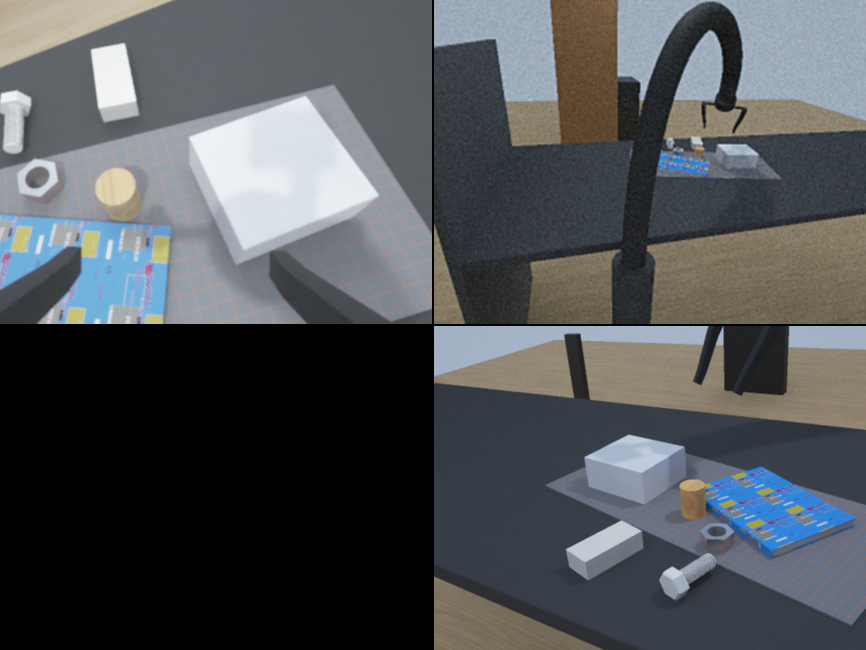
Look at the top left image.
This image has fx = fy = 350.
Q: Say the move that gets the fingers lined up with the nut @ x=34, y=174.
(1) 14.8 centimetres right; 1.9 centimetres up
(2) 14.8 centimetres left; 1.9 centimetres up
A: (2)
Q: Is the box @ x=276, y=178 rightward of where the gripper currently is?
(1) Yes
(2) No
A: (1)
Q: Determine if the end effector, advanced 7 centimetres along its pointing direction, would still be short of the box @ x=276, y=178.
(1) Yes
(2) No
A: (1)
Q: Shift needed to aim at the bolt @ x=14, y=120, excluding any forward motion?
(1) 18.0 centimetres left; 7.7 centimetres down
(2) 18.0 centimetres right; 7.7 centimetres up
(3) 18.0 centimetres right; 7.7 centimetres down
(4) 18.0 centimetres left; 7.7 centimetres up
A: (4)
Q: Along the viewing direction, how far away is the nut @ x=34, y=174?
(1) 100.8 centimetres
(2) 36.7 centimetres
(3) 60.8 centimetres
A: (2)
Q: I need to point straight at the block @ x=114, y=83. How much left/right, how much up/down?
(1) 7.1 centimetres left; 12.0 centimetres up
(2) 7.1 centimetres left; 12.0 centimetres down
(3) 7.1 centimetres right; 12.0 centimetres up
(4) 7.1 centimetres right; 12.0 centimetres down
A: (1)
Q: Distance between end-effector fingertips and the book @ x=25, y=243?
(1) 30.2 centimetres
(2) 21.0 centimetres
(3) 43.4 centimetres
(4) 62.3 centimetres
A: (2)
